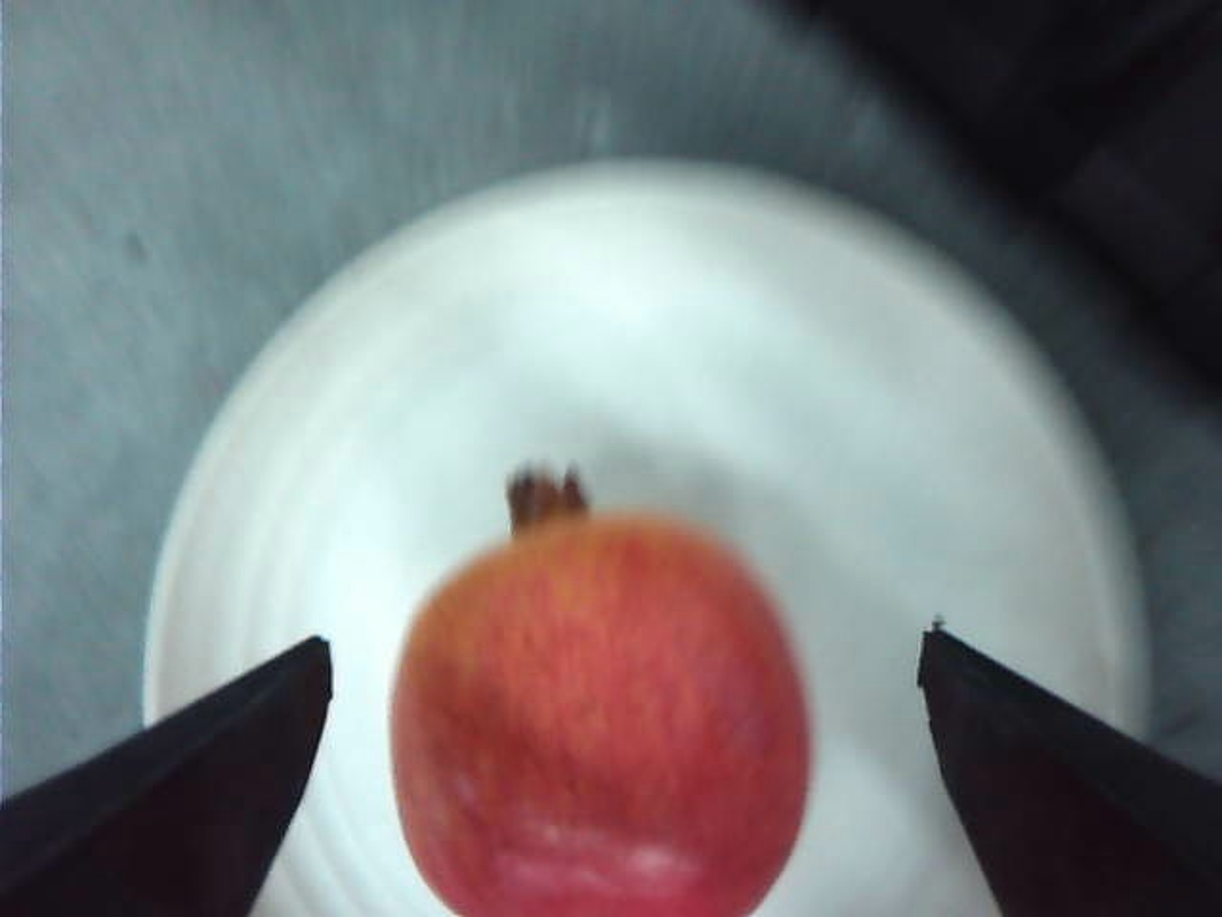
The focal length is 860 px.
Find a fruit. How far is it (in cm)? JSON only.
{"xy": [600, 740], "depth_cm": 12.2}
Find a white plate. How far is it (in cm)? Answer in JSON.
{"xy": [749, 358], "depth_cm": 19.8}
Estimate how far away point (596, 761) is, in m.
0.12
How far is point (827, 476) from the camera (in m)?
0.20
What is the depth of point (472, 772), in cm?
12.5
